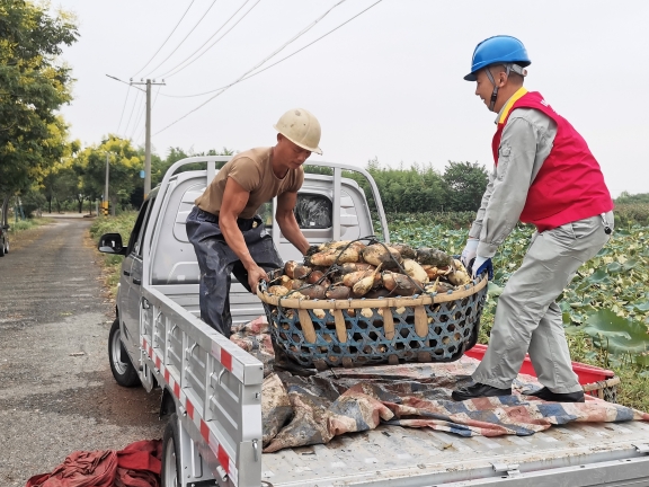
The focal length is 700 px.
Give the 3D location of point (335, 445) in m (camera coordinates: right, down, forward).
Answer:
(0.04, 0.76, 2.68)

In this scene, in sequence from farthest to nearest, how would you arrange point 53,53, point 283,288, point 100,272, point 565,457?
point 53,53 → point 100,272 → point 283,288 → point 565,457

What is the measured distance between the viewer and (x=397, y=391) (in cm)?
353

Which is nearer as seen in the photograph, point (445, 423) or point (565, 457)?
point (565, 457)

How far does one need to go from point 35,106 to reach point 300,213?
19.6 m

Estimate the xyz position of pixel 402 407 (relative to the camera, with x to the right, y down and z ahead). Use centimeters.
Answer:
(33, 69, 298)

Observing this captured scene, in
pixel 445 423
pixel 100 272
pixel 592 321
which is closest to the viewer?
pixel 445 423

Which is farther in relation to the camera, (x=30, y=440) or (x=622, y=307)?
(x=622, y=307)

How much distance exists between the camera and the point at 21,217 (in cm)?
7217

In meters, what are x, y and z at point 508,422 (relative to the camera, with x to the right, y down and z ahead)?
(0.76, 0.74, 2.92)

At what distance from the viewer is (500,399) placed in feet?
10.5

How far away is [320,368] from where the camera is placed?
11.0 ft

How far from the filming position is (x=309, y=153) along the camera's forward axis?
4292 millimetres

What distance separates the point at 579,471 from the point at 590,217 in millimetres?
1362

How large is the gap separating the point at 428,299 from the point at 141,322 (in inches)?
93.4

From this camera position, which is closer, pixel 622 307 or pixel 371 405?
pixel 371 405

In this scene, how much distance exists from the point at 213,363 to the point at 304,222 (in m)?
2.97

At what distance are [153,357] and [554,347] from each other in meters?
2.22

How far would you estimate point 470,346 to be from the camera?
3.57 m

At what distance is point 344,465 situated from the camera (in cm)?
245

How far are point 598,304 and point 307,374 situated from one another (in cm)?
748

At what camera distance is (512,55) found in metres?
3.43

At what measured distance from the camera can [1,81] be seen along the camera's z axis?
63.2ft
